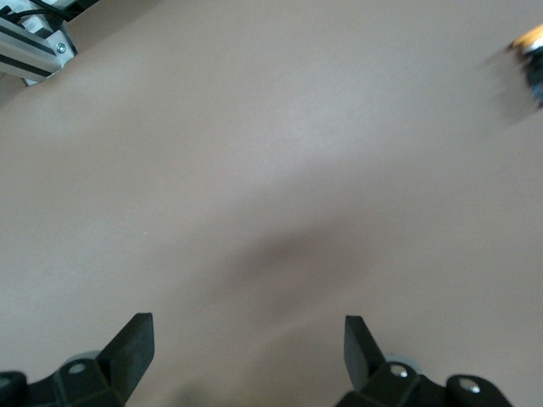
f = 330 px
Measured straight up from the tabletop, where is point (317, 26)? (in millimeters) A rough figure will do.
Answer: approx. 0 mm
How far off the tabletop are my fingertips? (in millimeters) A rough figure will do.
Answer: approx. 253 mm
